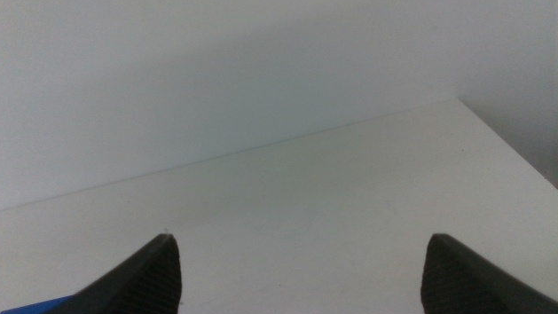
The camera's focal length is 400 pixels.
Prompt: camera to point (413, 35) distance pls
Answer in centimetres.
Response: 59.4 cm.

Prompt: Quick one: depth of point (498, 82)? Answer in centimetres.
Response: 62.8 cm.

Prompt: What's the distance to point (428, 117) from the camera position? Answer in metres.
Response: 0.605 m.

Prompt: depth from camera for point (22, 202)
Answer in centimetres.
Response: 73.4 cm.

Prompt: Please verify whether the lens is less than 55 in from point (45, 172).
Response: Yes.

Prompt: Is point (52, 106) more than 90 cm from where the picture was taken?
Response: No.

